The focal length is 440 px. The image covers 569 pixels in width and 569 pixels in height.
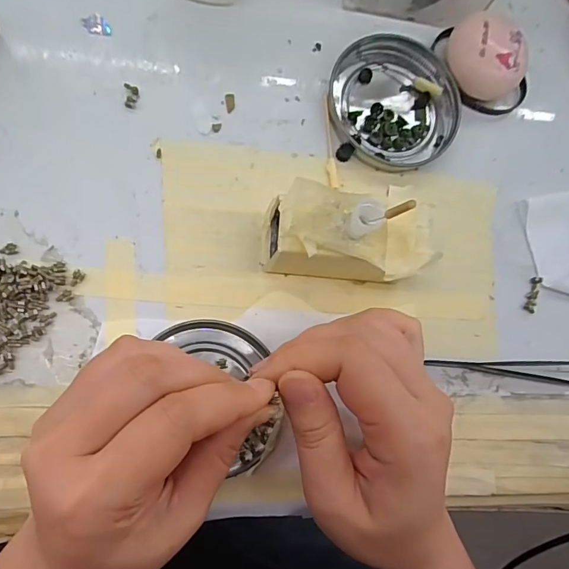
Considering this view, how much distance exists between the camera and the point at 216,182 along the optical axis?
26.0 cm

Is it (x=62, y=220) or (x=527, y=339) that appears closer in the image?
(x=62, y=220)

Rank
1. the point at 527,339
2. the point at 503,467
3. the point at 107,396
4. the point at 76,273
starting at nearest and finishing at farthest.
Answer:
the point at 107,396 → the point at 76,273 → the point at 503,467 → the point at 527,339

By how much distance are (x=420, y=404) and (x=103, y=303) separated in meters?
0.161

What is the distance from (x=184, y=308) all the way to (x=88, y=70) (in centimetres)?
14.0

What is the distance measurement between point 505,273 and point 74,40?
0.280 metres

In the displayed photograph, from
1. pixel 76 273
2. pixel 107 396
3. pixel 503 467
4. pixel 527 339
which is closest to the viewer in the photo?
pixel 107 396

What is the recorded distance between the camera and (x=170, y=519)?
15.0 cm

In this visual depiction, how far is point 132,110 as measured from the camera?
0.261 metres

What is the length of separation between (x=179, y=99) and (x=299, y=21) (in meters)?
0.090

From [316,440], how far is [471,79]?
24.1 centimetres

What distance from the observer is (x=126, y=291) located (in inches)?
9.07

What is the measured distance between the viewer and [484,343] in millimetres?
270

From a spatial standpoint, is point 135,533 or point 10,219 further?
point 10,219

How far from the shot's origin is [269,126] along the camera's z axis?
0.278m

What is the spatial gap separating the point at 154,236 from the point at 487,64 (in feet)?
0.701

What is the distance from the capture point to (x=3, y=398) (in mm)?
200

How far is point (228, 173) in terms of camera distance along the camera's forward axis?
264mm

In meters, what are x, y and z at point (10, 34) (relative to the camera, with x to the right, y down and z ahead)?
(-0.148, -0.129, 0.257)

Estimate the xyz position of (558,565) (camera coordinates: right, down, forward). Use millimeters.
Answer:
(761, 787, 1169)

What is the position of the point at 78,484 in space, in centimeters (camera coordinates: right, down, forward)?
(-6.3, 6.1, 12.2)

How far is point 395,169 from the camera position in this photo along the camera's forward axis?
0.288 metres

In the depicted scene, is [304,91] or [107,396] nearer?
[107,396]
